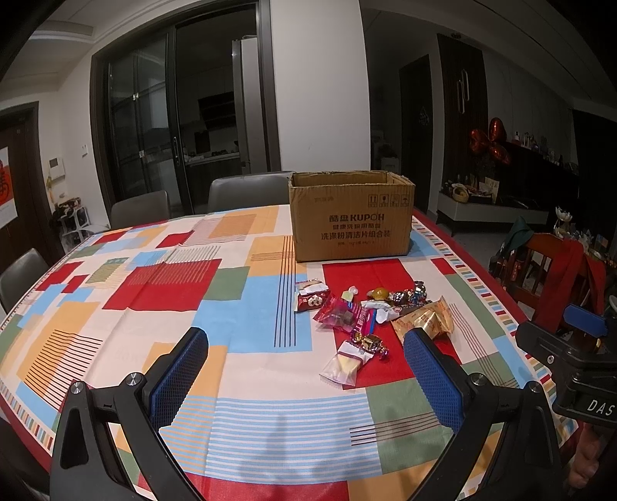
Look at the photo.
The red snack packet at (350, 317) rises 3cm from the table.
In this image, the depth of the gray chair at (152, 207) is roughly 84cm.
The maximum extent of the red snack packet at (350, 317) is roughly 6cm.
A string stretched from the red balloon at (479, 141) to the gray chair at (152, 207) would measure 296cm.
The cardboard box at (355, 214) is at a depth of 42cm.
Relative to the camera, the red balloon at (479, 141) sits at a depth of 183cm.
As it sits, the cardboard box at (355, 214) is 15cm tall.
